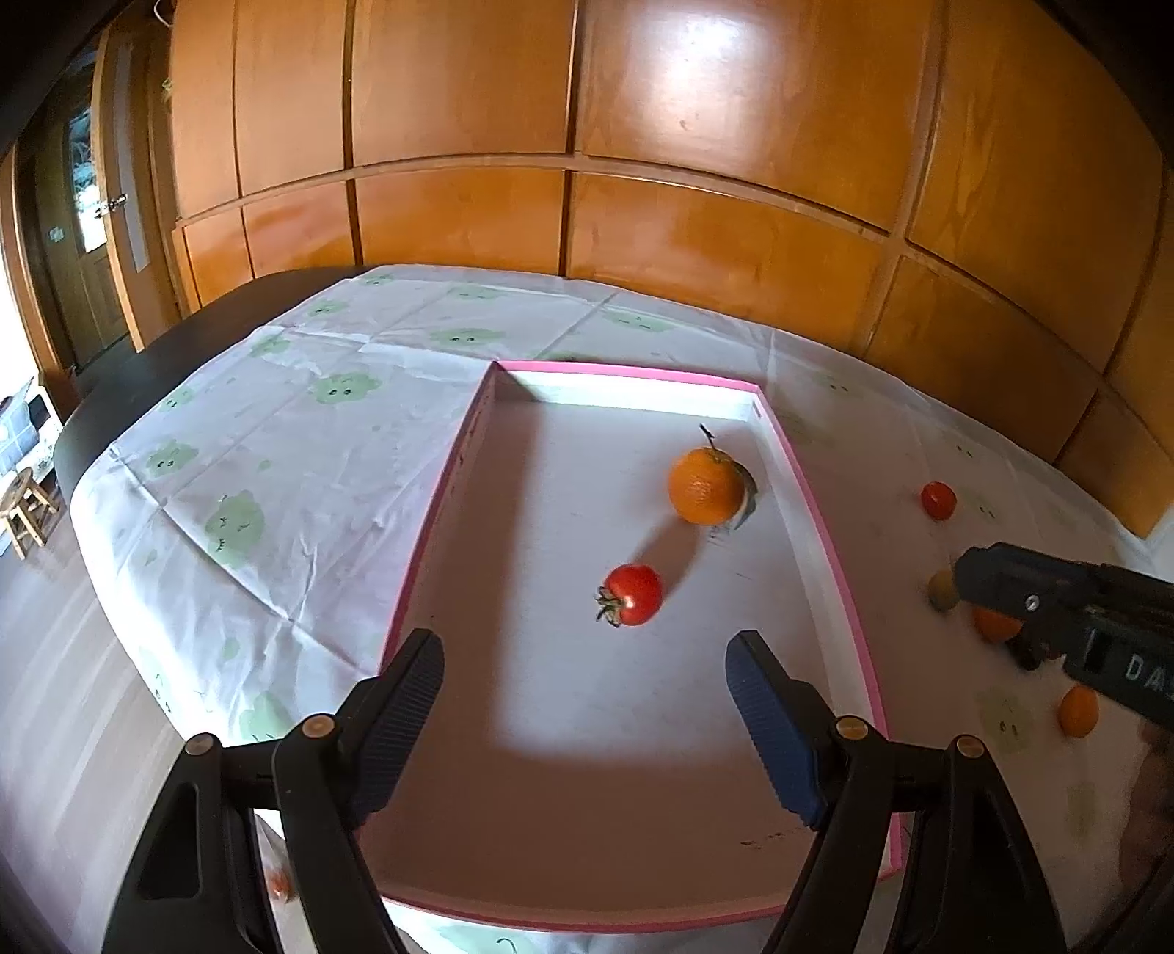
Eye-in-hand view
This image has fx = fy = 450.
Between the orange at 706,488 and the red tomato at 629,597, which is tinier in actual size?
Answer:
red tomato
What should the robot do to move the red tomato at 629,597 to where the orange at 706,488 is? Give the distances along the camera's left/right, up/down and forward/back. (in centimetres) Roughly is fine.
Answer:
right 4, up 5 and forward 4
